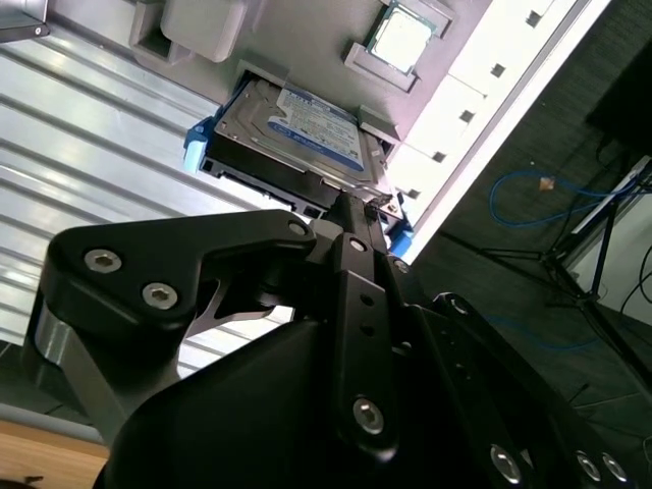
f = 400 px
How far back from the lens is the point at (x=493, y=151)? Give it in cm. Answer: 34.4 cm.
Which one is closer up, the point at (x=611, y=293) or the point at (x=211, y=205)? Answer: The point at (x=211, y=205).
The point at (x=485, y=255) is how far from the camera? Give it in cm. Answer: 129.9 cm.
What depth does the camera see the point at (x=424, y=42) at? Give it in cm. Answer: 28.0 cm.
